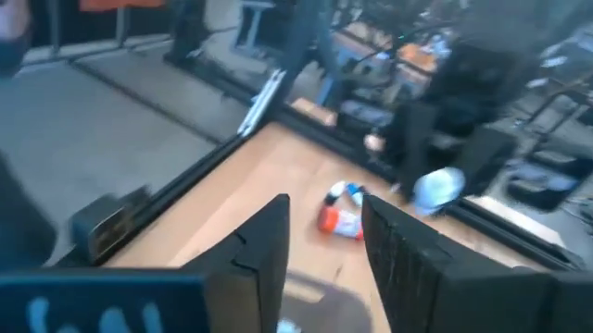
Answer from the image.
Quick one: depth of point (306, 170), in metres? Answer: 0.590 m
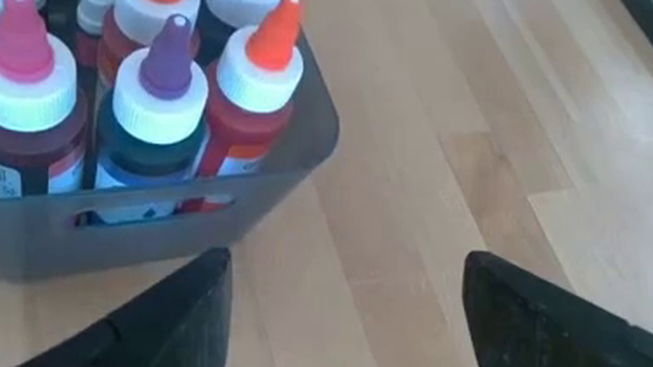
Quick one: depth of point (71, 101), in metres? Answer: 0.166 m
